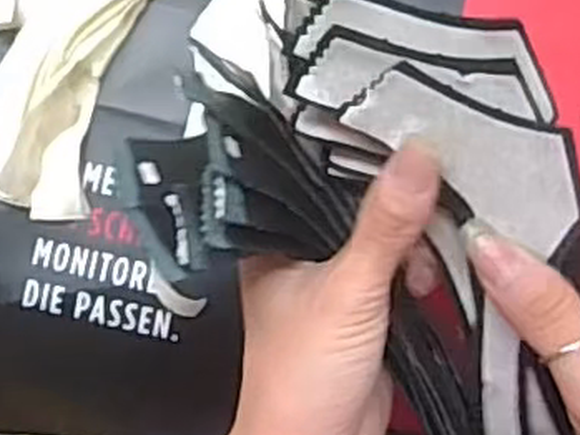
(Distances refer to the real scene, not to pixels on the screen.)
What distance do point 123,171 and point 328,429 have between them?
0.10 metres

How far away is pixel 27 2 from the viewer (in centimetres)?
39.9

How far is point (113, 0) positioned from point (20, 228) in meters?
0.11

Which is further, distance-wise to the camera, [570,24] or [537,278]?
[570,24]

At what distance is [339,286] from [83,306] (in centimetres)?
15.2

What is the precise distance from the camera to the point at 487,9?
0.41 meters

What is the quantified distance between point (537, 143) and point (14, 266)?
0.23 meters

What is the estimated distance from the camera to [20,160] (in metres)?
0.39

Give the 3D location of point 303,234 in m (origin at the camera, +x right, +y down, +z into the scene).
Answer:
(0.004, 0.006, 0.312)

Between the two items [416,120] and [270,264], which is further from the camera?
[270,264]

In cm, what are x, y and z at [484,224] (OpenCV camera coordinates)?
(6.1, 0.2, 30.1)

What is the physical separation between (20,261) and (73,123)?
65mm

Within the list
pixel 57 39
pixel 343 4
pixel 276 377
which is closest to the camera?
pixel 343 4

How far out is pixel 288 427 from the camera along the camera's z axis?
29.9 centimetres

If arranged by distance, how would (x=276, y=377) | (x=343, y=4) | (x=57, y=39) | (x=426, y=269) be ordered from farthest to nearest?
(x=57, y=39), (x=426, y=269), (x=276, y=377), (x=343, y=4)

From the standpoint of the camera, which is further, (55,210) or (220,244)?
(55,210)

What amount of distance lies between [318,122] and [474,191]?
0.05 metres

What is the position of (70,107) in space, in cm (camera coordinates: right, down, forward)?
(-9.6, -4.8, 40.0)

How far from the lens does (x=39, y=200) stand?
0.40 metres

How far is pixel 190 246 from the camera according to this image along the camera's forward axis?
0.28 metres

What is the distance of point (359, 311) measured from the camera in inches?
11.68

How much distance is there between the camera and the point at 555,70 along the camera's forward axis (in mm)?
412

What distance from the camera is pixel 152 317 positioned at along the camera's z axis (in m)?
0.41
